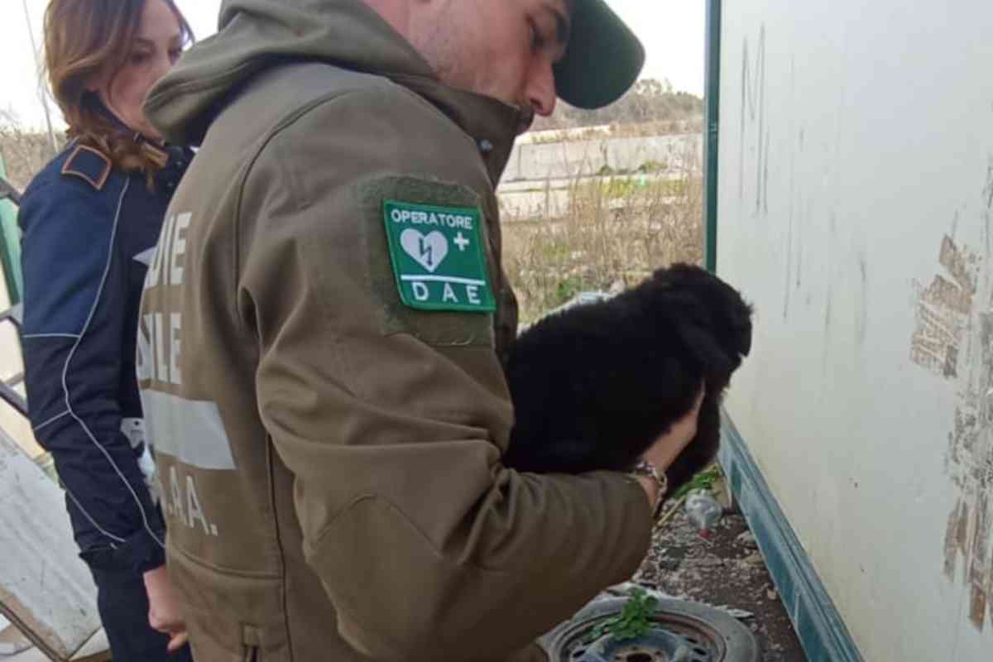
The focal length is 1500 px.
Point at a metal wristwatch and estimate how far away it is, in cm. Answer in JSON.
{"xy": [659, 482], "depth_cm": 125.3}
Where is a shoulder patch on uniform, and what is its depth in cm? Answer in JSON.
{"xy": [438, 256], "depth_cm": 108.7}
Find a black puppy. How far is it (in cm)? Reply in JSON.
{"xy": [626, 375], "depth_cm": 132.4}
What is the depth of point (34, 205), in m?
1.742
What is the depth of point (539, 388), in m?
1.321
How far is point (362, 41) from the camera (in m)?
1.166
